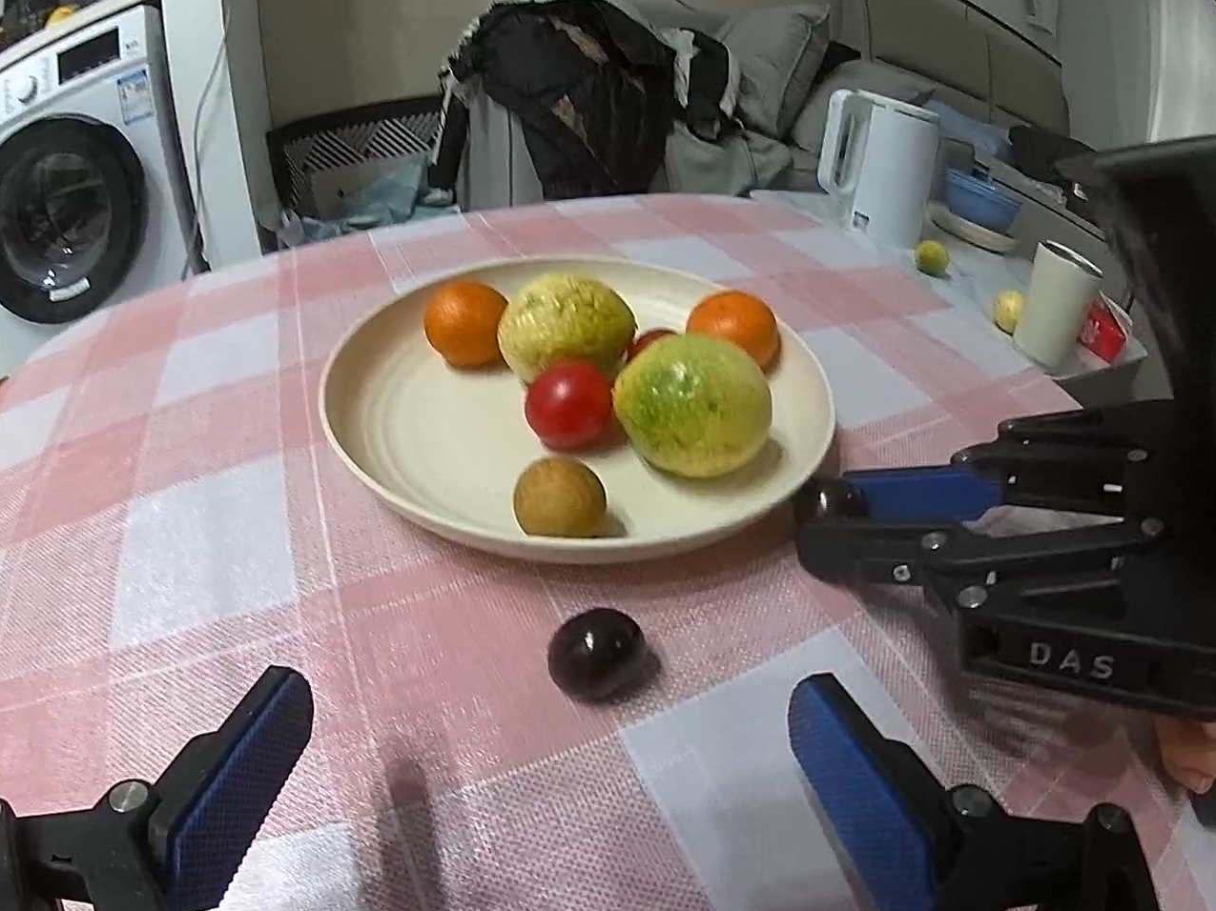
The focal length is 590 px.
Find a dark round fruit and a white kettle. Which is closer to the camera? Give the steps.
Dark round fruit: pixel (598, 654), depth ≈ 14.1 cm
White kettle: pixel (878, 154), depth ≈ 62.3 cm
Comparison: 14.1 < 62.3
Answer: dark round fruit
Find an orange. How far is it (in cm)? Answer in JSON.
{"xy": [465, 313], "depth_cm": 23.8}
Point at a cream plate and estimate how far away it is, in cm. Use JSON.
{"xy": [439, 442], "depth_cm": 22.0}
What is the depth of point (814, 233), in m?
0.421
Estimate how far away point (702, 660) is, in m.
0.158
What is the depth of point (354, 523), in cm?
19.7
